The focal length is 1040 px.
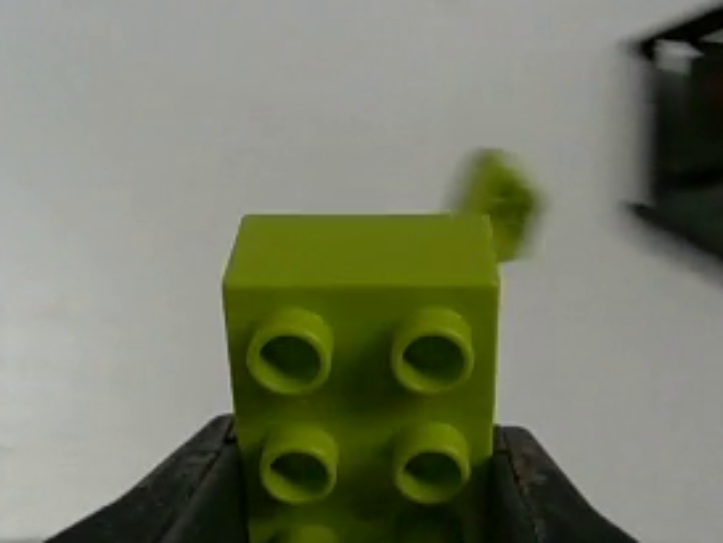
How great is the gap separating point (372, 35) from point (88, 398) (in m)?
0.221

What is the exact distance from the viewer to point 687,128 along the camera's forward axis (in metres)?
0.549

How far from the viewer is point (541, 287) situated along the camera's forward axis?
0.524 m

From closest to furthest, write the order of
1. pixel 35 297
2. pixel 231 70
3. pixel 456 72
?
1. pixel 35 297
2. pixel 231 70
3. pixel 456 72

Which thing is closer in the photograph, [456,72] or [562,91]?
[456,72]

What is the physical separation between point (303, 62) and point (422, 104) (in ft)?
0.226

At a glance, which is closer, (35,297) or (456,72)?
(35,297)

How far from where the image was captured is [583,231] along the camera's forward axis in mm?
554

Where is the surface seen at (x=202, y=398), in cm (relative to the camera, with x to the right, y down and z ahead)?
(-5.9, 4.7, 38.8)

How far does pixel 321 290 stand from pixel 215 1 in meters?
0.337

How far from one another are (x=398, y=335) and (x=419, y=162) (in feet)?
1.221

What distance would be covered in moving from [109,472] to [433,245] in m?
0.260

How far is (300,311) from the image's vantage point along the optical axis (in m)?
0.122

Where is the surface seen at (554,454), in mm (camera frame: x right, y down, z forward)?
(95, 90, 502)

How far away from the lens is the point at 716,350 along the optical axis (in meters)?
0.612

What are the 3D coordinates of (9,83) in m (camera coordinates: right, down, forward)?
(-0.122, -0.065, 0.369)

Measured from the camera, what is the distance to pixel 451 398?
12.6 cm

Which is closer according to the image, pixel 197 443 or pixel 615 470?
pixel 197 443

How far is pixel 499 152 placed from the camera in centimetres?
52.5

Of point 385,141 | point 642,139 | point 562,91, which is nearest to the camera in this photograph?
point 385,141

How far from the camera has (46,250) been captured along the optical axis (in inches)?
14.30

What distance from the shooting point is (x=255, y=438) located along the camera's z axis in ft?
0.425

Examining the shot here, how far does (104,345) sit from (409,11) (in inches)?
9.20
